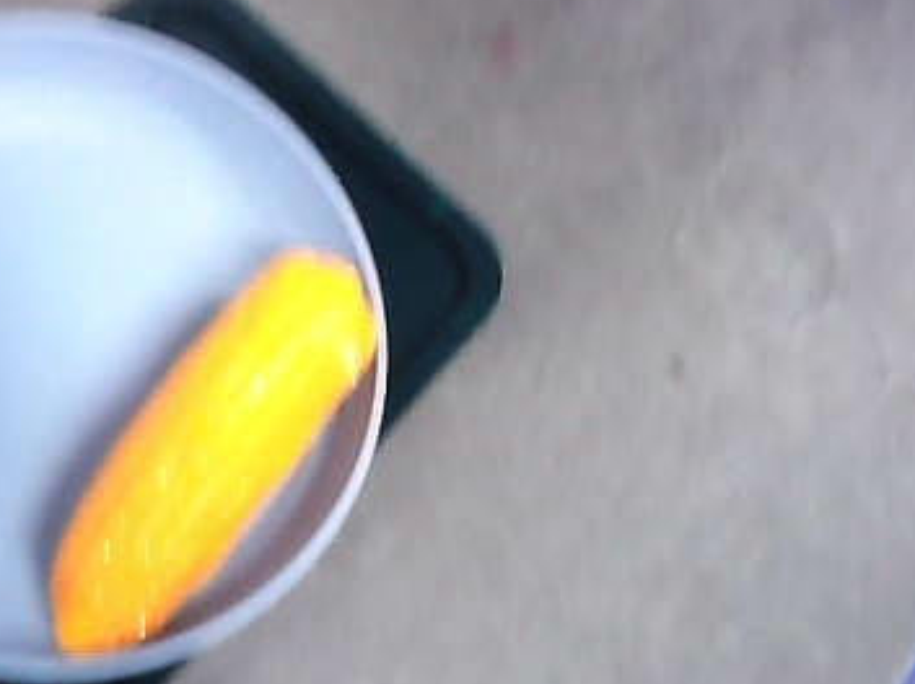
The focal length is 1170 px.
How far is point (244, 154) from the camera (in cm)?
39.4
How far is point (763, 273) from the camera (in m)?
0.443
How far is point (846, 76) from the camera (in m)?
0.470
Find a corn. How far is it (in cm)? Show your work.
Position in the image: (239, 408)
Endpoints: (60, 648), (347, 264)
Size in the image = √((347 − 60)² + (648 − 264)²) = 479 px
Physical size ≈ 14.8 cm
Depth = focal length × physical size ÷ size in the image = 1170 × 14.8 ÷ 479 = 36.2 cm
